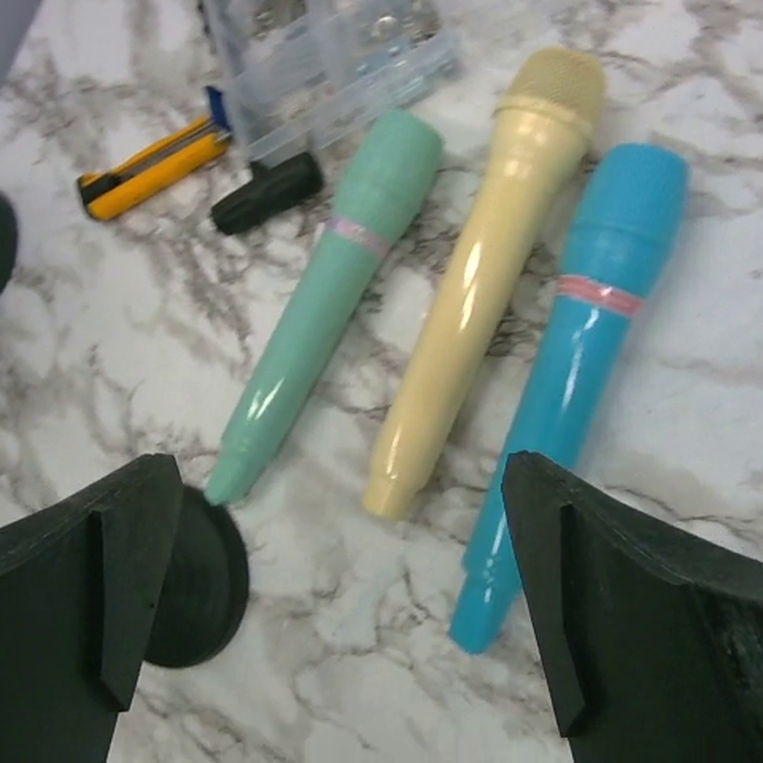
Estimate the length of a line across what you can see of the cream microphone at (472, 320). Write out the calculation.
True size: about 22.7 cm
Edge pixels: (402, 517), (570, 52)
Apparent size = sqrt((570 - 402)^2 + (517 - 52)^2) = 494 px
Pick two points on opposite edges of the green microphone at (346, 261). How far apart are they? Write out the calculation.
True size: about 22.8 cm
Edge pixels: (227, 501), (418, 119)
Apparent size = sqrt((418 - 227)^2 + (501 - 119)^2) = 427 px
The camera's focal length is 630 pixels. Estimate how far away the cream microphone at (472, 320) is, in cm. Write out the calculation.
Depth = focal length * true size / apparent size = 630 * 22.7 / 494 = 28.9 cm
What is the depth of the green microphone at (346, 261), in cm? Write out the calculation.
Depth = focal length * true size / apparent size = 630 * 22.8 / 427 = 33.6 cm
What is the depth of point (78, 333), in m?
0.453
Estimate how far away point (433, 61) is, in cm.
34.1
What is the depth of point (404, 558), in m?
0.325
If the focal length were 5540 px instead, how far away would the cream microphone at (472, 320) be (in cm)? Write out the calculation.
Depth = focal length * true size / apparent size = 5540 * 22.7 / 494 = 254.6 cm
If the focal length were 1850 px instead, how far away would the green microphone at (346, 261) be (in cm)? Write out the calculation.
Depth = focal length * true size / apparent size = 1850 * 22.8 / 427 = 98.8 cm
